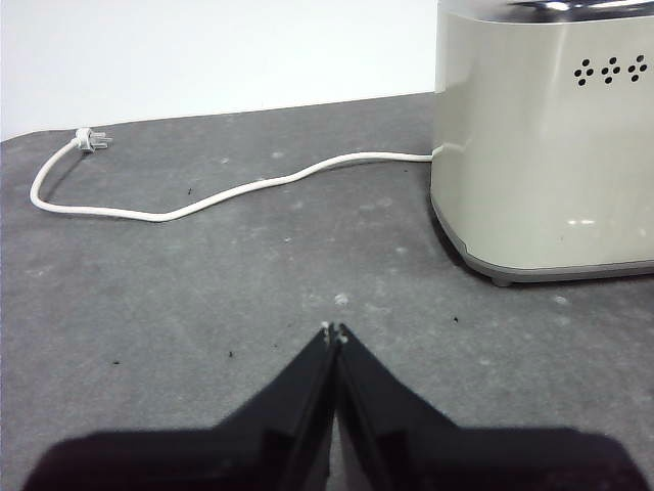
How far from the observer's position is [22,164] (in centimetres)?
62.0

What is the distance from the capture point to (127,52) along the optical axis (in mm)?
682

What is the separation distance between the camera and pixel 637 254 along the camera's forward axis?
0.978 ft

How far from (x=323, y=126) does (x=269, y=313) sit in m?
0.388

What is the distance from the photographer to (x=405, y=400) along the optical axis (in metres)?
0.088

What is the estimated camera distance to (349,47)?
0.705 m

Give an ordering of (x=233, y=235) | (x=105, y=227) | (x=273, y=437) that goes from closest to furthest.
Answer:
(x=273, y=437), (x=233, y=235), (x=105, y=227)

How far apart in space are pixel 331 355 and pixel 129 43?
28.08 inches

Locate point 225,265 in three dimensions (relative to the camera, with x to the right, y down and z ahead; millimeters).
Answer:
(-90, 16, 381)

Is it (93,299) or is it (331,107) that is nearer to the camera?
(93,299)

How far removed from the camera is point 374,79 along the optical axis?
2.409ft

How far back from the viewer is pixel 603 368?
0.261m

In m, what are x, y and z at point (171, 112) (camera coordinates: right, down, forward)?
(-0.258, -0.212, 0.735)

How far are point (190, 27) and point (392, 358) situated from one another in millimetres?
597

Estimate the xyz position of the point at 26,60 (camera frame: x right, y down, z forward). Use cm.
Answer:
(-44.9, -27.0, 67.5)

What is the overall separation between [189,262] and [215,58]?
43.0 centimetres

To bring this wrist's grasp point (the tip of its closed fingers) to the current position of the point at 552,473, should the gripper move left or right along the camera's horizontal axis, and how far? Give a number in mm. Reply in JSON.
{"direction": "right", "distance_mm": 24}

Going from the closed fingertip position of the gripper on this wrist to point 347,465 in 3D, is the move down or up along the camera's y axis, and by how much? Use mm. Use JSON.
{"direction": "down", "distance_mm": 25}

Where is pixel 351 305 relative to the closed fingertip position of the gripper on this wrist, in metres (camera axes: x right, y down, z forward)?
(0.011, 0.015, 0.193)

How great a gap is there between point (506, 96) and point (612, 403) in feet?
0.562

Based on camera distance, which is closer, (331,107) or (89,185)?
(89,185)

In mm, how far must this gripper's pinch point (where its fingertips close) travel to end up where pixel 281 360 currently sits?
164

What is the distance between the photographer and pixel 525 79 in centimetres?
24.3

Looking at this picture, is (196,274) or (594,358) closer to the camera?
(594,358)

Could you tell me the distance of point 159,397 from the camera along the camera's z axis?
10.71 inches

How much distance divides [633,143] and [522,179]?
0.193ft

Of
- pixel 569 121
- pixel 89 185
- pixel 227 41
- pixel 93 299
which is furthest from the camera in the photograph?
pixel 227 41
